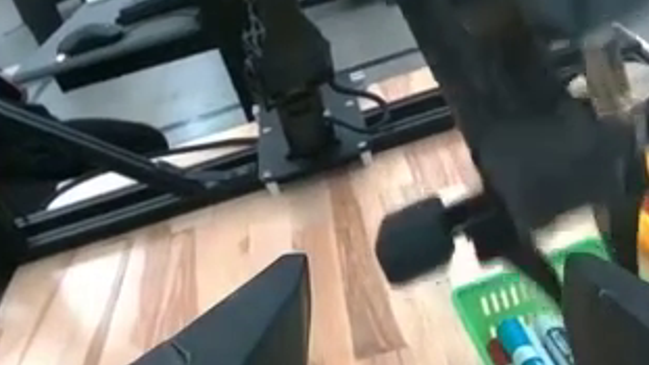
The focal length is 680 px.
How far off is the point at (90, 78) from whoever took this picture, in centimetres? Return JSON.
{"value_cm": 119.0}

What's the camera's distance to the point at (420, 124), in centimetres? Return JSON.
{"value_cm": 73.3}

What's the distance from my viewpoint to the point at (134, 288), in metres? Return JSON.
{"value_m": 0.674}

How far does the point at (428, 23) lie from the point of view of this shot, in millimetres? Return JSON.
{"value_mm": 287}

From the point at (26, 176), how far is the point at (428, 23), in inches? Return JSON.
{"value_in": 25.9}

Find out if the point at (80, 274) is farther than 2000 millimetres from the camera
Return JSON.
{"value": false}

